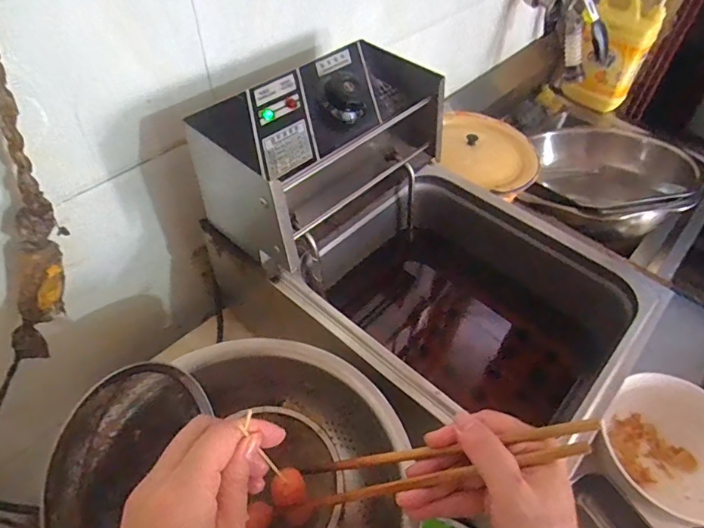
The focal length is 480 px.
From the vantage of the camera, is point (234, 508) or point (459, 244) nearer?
point (234, 508)

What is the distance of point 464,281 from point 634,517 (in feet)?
1.052

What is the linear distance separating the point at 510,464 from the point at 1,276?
47.1 centimetres

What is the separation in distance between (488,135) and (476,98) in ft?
1.899

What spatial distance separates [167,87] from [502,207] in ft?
1.287

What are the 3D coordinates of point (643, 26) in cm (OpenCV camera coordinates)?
(64.3, -52.5, 102.7)

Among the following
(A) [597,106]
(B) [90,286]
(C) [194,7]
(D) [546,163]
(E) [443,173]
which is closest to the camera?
(C) [194,7]

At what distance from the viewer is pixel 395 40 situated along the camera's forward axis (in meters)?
0.708

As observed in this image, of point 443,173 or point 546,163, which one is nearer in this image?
point 443,173

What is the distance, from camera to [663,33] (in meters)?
1.059

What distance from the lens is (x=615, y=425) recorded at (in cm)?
54.5

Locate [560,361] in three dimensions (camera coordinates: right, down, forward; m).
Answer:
(0.252, 0.118, 0.565)

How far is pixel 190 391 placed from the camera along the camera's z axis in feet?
1.417

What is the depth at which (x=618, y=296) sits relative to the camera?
19.74 inches

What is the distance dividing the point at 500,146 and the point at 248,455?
2.182ft

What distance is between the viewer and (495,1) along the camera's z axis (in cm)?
88.4

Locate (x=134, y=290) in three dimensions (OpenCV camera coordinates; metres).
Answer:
(-0.267, 0.032, 0.598)

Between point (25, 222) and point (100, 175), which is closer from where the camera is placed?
point (25, 222)

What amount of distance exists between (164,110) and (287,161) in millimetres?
145

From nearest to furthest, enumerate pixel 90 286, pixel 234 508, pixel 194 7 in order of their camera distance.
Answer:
pixel 234 508 → pixel 194 7 → pixel 90 286

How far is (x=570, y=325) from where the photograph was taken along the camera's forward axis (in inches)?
21.97

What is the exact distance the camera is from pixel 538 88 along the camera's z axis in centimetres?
115.1

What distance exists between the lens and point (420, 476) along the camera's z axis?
0.317 m
